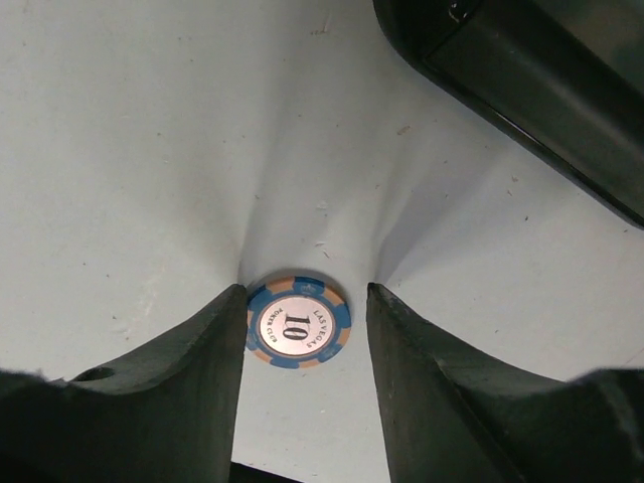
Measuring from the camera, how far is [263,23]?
112 millimetres

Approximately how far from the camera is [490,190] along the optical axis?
139mm

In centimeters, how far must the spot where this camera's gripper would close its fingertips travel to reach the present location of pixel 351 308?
1.9

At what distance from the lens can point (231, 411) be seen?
119 mm

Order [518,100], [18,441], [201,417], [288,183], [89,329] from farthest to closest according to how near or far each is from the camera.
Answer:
1. [89,329]
2. [288,183]
3. [518,100]
4. [201,417]
5. [18,441]

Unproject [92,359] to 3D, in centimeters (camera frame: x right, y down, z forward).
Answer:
(-8.7, 4.5, 16.0)

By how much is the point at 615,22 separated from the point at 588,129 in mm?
33

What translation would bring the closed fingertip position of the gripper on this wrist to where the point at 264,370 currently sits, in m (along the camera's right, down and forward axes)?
(-0.017, 0.033, 0.018)

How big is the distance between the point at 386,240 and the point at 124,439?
0.11 m

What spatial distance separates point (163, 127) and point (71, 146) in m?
0.03

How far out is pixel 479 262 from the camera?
0.15m

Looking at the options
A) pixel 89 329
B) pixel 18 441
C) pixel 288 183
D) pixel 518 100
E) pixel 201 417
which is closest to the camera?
pixel 18 441

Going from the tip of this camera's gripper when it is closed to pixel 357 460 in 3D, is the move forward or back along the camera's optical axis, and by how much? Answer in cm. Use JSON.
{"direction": "forward", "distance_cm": 4.7}

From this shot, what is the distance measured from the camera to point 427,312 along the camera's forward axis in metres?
0.16

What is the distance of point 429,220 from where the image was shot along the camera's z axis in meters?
0.14

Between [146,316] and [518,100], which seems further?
[146,316]

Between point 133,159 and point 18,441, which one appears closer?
point 18,441

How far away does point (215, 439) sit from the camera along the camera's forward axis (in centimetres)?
9.6

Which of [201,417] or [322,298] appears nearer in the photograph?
[201,417]

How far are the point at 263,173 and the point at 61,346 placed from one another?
0.10 m

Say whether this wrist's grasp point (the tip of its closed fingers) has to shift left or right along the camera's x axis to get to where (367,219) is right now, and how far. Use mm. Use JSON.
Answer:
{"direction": "right", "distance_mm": 20}

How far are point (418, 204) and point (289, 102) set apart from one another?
0.169 feet

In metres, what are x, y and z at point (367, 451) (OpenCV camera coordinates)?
(0.020, 0.094, 0.194)

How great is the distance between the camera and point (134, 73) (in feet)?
0.38

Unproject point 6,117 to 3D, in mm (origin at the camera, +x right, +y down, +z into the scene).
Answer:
(-89, -35, 118)

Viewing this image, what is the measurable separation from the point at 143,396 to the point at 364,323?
0.11 meters

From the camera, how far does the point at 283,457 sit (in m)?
0.19
